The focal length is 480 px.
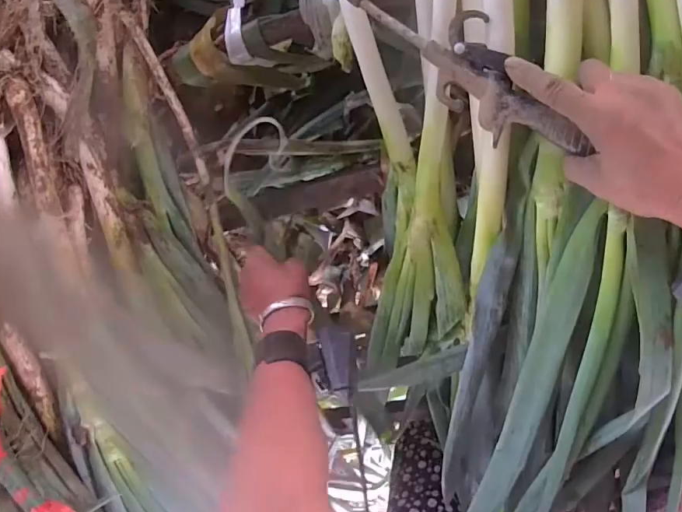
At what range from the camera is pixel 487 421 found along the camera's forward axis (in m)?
0.485

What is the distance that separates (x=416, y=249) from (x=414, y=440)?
14.36 inches

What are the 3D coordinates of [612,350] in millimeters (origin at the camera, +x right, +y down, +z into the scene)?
(216, 70, 333)

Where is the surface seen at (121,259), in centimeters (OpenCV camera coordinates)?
(-22.1, -0.3, 44.9)

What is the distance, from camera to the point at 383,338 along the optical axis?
0.519m

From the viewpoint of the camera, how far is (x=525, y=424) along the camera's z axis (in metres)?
0.373

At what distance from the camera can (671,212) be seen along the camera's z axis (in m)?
0.236

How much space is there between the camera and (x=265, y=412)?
1.040ft

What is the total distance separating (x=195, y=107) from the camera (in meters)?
0.794

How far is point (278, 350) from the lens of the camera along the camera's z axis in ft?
1.353

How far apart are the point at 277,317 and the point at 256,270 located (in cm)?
6.0

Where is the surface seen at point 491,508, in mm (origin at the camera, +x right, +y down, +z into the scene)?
(135, 230, 380)

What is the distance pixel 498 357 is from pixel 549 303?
11.5 cm

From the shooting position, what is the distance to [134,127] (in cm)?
44.9

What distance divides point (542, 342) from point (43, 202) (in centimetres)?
46.0

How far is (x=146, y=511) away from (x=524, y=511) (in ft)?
1.366

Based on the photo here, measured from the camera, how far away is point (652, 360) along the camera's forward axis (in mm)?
298
